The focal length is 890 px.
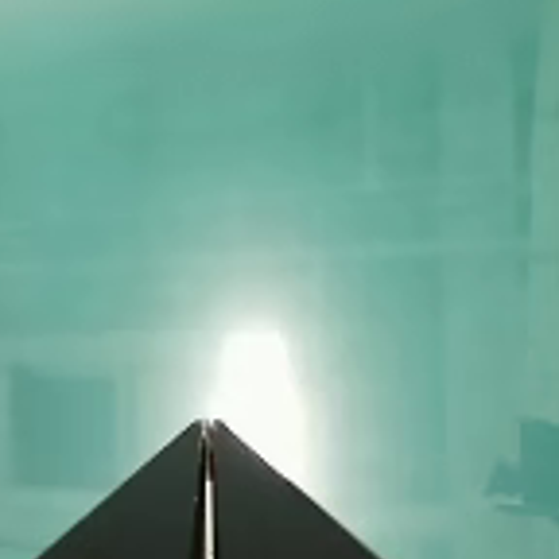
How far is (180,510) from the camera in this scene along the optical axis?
0.12m

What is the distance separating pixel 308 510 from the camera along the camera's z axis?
0.12 meters

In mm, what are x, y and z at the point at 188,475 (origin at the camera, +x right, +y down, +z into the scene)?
(-14, 31, 137)

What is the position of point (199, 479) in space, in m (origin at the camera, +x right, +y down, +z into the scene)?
(-0.012, 0.031, 0.138)

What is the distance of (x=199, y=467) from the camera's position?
0.14 metres

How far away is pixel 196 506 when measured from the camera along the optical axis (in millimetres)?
133

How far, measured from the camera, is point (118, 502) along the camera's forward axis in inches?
4.94

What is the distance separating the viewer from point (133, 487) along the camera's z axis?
5.14 inches

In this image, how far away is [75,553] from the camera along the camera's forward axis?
10.9cm

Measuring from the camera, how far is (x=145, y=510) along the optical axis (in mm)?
122

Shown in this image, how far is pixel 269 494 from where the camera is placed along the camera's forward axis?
12.9 centimetres

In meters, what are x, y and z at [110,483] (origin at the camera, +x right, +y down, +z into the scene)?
(-0.087, 0.106, 0.450)
